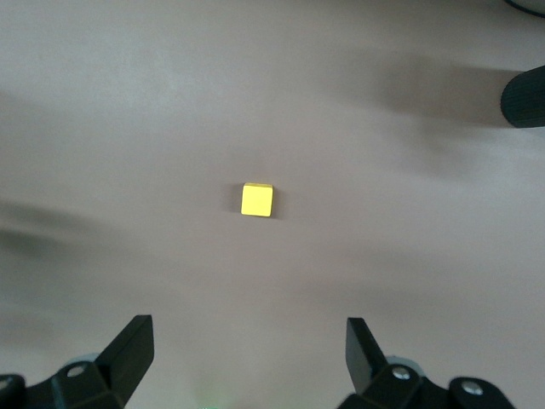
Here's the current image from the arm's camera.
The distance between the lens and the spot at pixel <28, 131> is 588 millimetres.
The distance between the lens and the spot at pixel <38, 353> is 665 millimetres.
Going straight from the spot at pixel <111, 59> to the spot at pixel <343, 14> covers 405 millimetres.
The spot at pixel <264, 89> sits 572 millimetres from the camera.
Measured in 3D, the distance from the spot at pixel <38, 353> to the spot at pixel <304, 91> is 735 millimetres.
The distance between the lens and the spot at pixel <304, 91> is 572 millimetres.
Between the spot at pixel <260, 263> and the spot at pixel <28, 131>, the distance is 484 millimetres.
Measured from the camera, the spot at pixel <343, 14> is 550 millimetres away.
